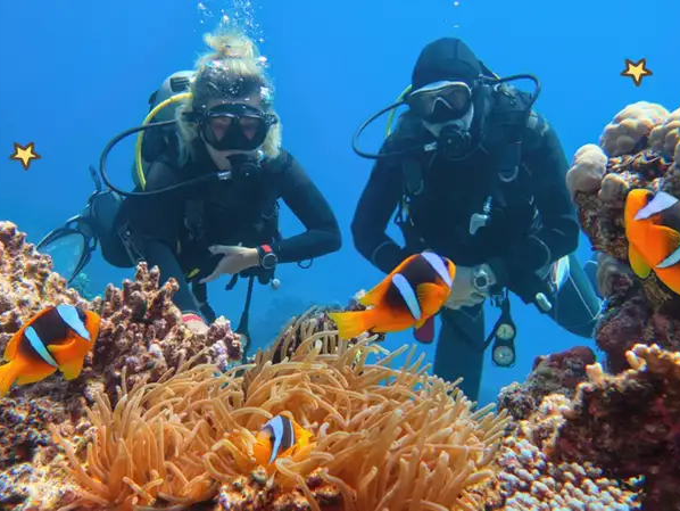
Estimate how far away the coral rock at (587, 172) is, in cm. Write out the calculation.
Edges: (593, 143), (574, 195)
True size ≈ 8.5 cm
Apparent size = √((593 - 574)² + (195 - 143)²) = 55 px
Focal length ≈ 580 px
Distance from the camera = focal length · true size / apparent size = 580 · 8.5 / 55 = 89.6 cm
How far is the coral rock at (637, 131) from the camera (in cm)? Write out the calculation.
Edges: (656, 103), (608, 156)
True size ≈ 11.9 cm
Apparent size = √((656 - 608)² + (156 - 103)²) = 72 px
Distance from the camera = focal length · true size / apparent size = 580 · 11.9 / 72 = 95.9 cm
